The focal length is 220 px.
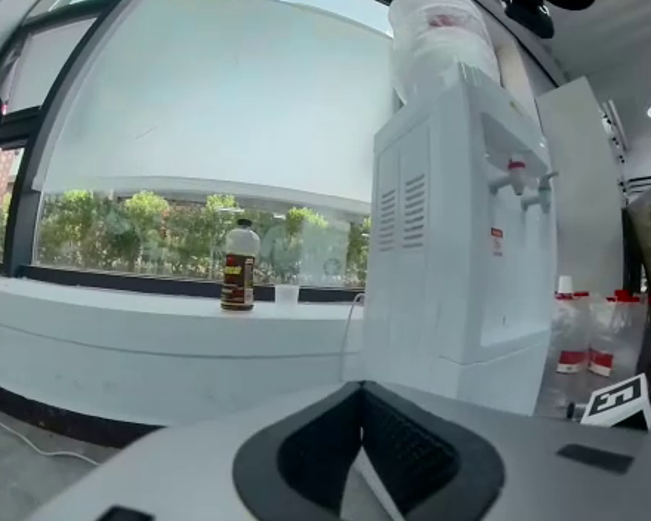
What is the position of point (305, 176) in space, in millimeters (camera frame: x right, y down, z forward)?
(-88, -349, 918)

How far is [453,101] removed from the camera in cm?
25.9

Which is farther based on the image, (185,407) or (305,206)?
(305,206)

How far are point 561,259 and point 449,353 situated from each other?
1357 millimetres

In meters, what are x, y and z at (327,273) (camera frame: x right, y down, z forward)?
(0.009, 0.055, 0.975)

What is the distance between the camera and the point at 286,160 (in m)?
0.898

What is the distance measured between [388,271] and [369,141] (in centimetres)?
84.5

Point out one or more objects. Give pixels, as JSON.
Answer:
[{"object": "window ledge", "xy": [111, 317]}]

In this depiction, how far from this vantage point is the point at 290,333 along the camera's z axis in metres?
0.527

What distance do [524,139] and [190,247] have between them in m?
1.033

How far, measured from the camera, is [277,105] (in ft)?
2.916

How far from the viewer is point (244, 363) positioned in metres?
0.496

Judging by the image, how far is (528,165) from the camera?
294 millimetres

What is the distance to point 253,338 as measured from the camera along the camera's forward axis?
1.655 ft

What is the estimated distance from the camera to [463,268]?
0.238 m

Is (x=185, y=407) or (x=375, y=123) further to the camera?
(x=375, y=123)

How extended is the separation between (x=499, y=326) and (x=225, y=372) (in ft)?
1.887

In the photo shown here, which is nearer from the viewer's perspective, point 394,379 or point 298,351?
point 394,379
